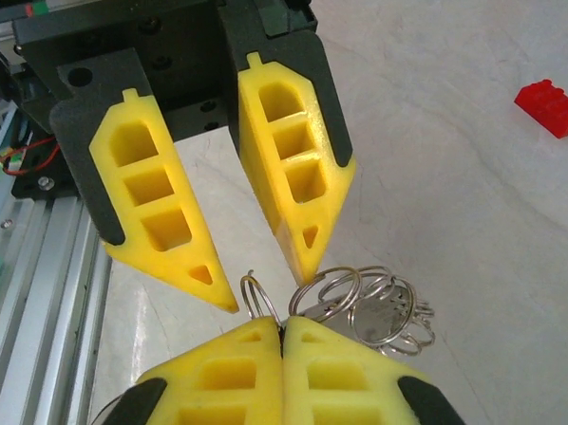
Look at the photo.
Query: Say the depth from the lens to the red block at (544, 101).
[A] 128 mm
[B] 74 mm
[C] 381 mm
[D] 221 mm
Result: C
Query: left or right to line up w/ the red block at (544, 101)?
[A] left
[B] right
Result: B
